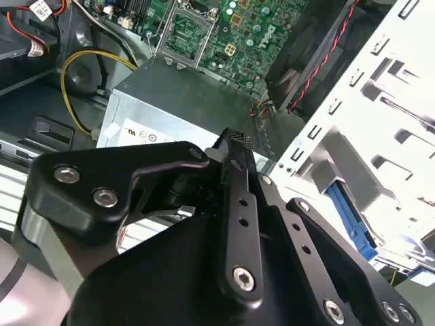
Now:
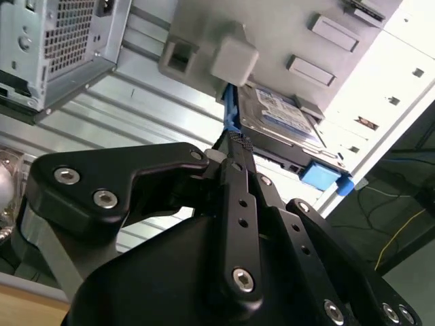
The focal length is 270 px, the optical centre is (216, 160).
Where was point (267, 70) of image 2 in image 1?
hidden
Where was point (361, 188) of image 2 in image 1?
hidden
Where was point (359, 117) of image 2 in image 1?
[422, 197]
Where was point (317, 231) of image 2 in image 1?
on the gripper
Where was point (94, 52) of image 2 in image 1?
hidden
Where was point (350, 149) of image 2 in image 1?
[411, 219]
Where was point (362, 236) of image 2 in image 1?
hidden
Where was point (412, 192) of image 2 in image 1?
hidden
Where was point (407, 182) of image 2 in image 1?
hidden
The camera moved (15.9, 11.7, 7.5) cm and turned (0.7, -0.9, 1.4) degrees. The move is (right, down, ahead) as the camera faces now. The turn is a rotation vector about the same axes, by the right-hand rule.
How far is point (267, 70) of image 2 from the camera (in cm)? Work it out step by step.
In image 1: hidden, so can't triangulate
Estimated depth ≈ 32.3 cm
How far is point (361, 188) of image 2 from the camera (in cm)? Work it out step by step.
In image 1: hidden, so can't triangulate
Estimated depth ≈ 142.2 cm
